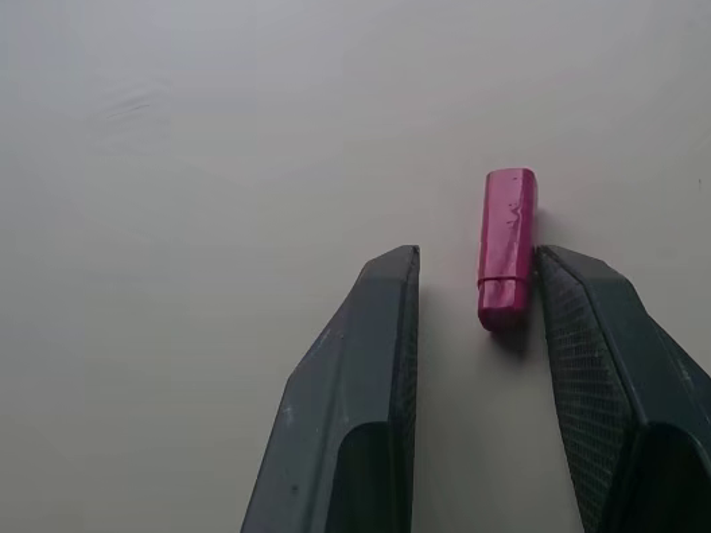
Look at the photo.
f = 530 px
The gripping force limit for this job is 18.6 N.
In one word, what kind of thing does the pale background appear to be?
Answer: Surface
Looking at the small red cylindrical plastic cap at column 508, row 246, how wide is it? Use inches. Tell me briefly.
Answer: 0.4 inches or so.
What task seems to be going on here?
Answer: Grasping a small pink object
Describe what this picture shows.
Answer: Two dark gripper fingers are positioned on either side of a small, shiny pink stick-like object on a plain pale surface.
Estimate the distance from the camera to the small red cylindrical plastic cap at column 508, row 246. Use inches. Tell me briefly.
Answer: Somewhere near 4.0 inches.
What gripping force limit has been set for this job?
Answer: The gripping force limit is 18.6 N.
